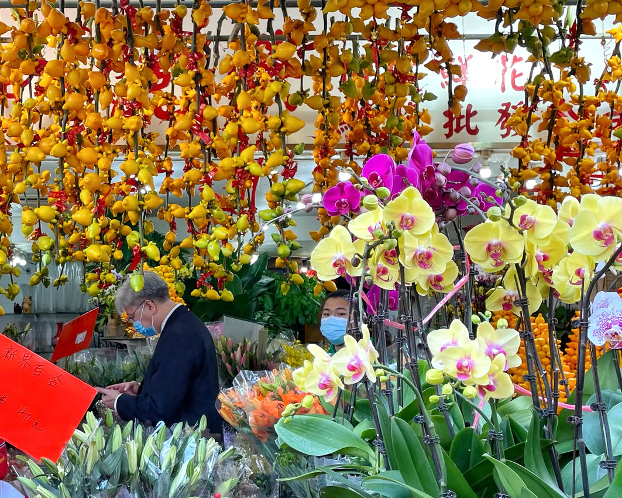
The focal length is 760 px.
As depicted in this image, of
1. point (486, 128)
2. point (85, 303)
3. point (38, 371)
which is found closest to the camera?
point (38, 371)

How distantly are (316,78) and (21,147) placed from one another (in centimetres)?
83

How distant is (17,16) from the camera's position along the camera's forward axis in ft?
6.53

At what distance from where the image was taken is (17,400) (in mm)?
1339

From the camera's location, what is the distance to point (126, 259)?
204 inches

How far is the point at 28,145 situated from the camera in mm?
1964

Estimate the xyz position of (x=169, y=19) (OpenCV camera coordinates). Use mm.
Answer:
(-384, -621, 2070)

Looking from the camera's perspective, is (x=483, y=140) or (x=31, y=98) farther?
(x=483, y=140)

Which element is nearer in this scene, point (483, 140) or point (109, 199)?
point (109, 199)

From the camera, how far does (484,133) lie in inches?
172

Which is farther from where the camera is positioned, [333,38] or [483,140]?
[483,140]

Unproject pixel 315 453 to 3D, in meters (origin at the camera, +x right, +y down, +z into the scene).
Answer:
(0.01, 0.26, 0.98)

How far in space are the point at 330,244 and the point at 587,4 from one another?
4.97 feet

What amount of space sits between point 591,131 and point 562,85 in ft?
0.95

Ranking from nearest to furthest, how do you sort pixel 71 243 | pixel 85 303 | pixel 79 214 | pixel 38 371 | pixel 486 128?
pixel 38 371
pixel 79 214
pixel 71 243
pixel 486 128
pixel 85 303

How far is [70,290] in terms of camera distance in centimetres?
611

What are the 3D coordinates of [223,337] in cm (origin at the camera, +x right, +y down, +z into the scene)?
(-40, 41, 349)

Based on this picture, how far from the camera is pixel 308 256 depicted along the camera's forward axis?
24.6 ft

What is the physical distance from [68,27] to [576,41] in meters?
1.46

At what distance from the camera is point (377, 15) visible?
207cm

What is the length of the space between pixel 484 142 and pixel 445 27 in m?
2.11

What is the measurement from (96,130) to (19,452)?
2.81 feet

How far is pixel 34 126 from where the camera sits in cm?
421
